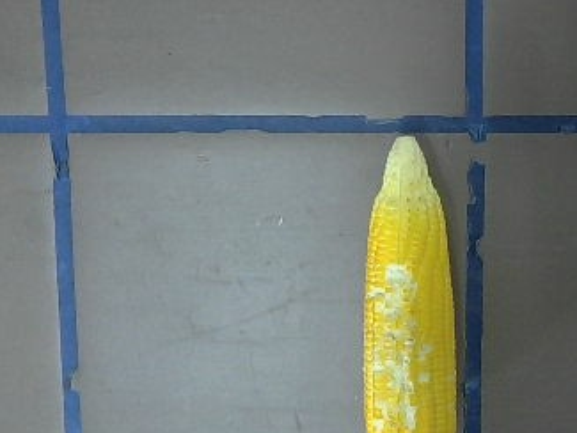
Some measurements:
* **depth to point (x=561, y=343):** 0.477m
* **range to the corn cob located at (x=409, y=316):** 0.441m
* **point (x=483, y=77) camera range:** 0.456m
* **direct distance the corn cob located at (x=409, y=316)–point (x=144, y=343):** 0.164m
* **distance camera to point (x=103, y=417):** 0.519m
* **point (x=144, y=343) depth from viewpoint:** 0.508m
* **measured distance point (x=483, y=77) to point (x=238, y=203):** 0.159m
